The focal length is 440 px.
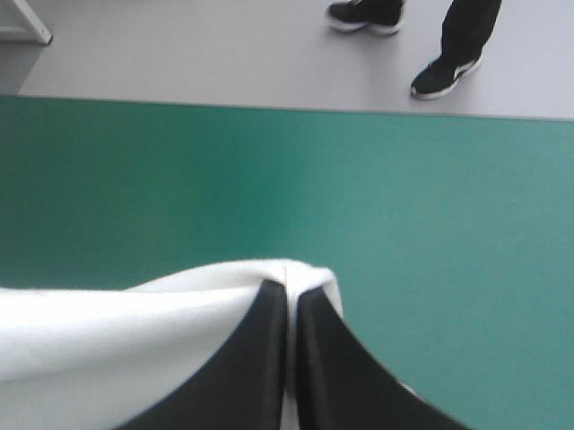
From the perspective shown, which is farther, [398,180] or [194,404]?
[398,180]

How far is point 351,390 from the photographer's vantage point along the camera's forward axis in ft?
0.23

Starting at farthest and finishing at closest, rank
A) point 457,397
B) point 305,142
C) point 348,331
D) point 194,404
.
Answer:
point 305,142 > point 457,397 > point 348,331 > point 194,404

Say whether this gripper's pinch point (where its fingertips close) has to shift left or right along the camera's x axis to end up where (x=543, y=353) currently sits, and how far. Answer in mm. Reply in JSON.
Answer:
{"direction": "right", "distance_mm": 219}

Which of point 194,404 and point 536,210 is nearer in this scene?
point 194,404

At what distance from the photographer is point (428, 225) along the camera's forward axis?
45.3 centimetres

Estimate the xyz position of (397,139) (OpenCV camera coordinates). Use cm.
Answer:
(12.9, -6.3, 51.1)

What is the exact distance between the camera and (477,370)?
1.255 feet

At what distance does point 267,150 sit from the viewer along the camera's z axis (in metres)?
0.52

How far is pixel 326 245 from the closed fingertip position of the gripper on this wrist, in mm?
337

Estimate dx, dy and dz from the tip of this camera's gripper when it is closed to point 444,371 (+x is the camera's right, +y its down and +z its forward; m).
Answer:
(0.135, 0.120, 0.262)

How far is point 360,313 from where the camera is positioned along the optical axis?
0.42 m

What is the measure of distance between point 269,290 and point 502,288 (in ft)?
1.23

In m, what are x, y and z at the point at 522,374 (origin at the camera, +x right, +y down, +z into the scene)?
(0.199, 0.152, 0.377)

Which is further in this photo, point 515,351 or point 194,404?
point 515,351

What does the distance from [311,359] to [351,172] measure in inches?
16.85

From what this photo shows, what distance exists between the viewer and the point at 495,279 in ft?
1.38

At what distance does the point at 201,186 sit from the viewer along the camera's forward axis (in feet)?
1.69

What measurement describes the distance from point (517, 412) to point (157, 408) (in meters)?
0.39

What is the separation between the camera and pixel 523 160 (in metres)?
0.47

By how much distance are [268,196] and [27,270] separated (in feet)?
0.92

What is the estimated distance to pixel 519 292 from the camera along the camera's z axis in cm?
41.1

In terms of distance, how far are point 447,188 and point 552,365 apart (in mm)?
185

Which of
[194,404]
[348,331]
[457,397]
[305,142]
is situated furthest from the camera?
[305,142]

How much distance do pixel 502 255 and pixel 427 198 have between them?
0.09 meters

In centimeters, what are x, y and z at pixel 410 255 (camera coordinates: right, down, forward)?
(12.3, 6.1, 43.9)

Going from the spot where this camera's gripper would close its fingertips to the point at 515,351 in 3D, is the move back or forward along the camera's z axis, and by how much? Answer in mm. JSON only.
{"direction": "forward", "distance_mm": 265}
